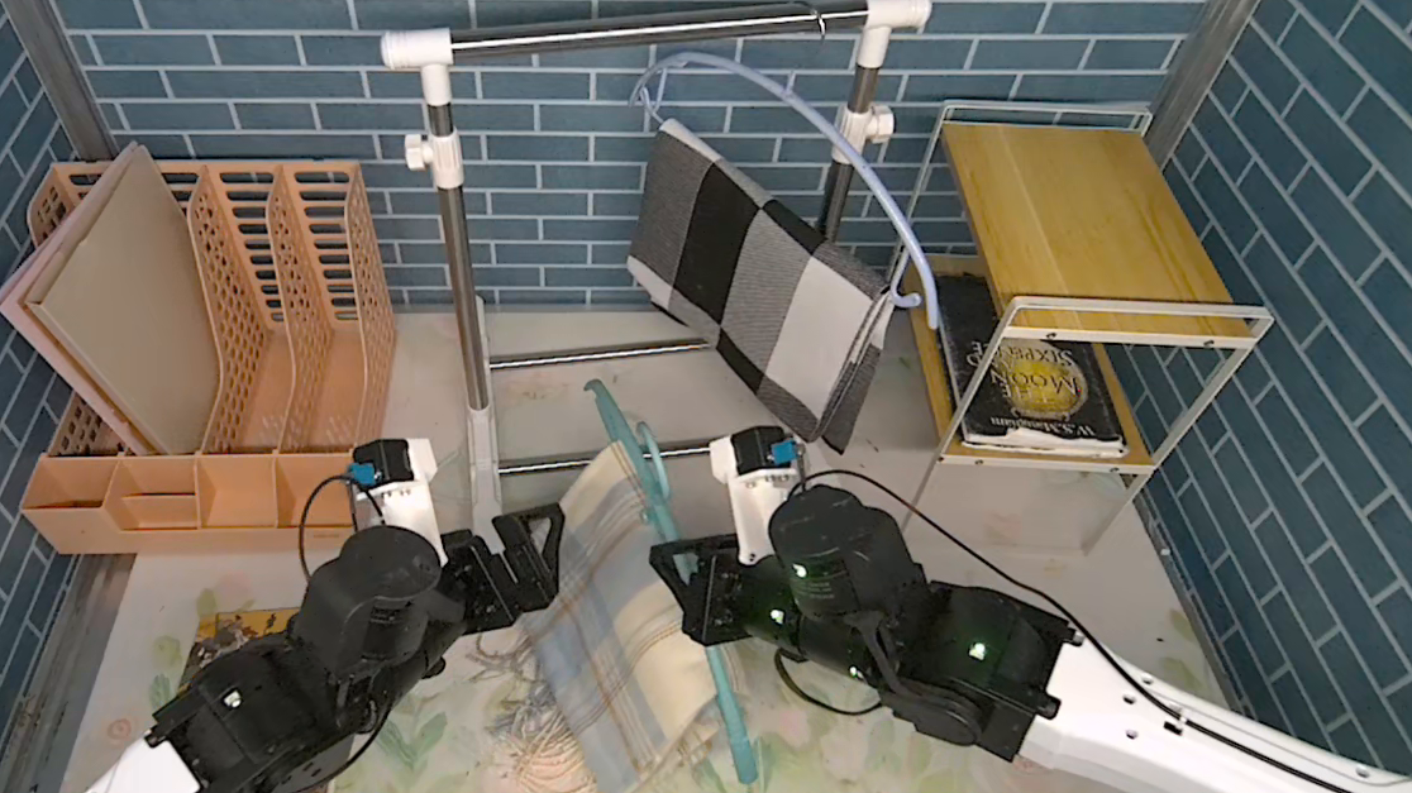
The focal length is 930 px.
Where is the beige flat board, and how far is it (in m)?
(129, 319), 1.005 m
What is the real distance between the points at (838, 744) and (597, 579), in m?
0.279
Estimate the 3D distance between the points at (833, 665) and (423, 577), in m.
0.258
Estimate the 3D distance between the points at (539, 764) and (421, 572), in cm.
41.8
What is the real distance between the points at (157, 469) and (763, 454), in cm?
66.8
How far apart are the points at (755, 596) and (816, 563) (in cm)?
10.6
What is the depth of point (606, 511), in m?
0.849
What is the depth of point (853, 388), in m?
0.919
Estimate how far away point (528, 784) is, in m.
0.848
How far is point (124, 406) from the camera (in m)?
0.922
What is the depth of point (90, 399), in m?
0.904
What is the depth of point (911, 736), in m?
0.883
